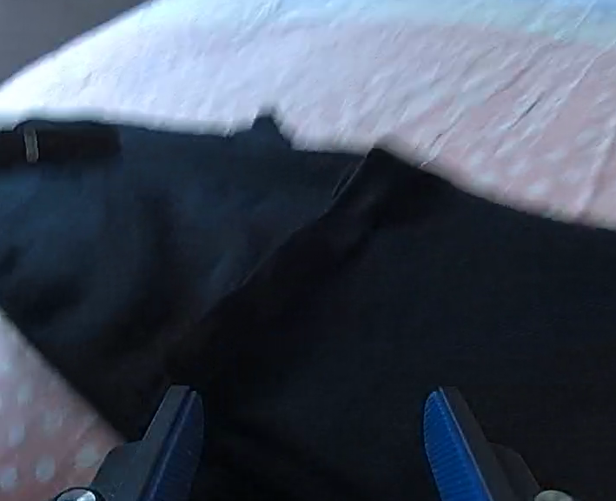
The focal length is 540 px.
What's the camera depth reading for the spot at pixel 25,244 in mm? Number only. 264
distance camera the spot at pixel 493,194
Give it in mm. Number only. 227
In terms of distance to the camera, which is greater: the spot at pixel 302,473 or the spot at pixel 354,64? spot at pixel 354,64
